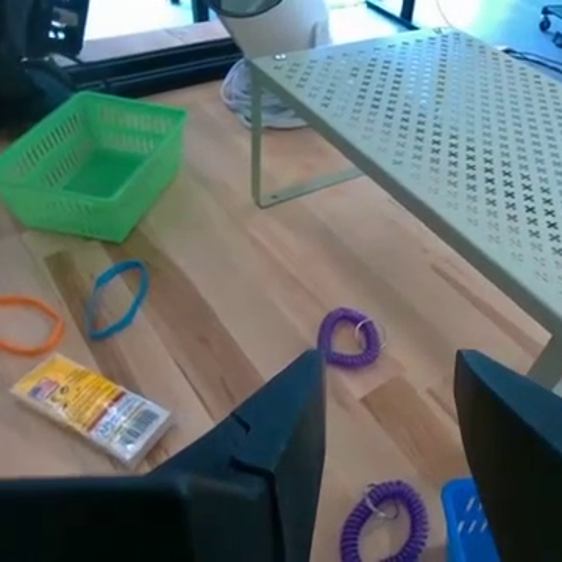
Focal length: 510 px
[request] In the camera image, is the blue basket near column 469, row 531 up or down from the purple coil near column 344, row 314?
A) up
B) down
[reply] B)
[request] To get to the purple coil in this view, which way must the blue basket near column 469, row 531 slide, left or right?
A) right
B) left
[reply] B)
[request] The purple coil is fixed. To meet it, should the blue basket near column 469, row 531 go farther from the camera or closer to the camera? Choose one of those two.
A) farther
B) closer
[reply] A)
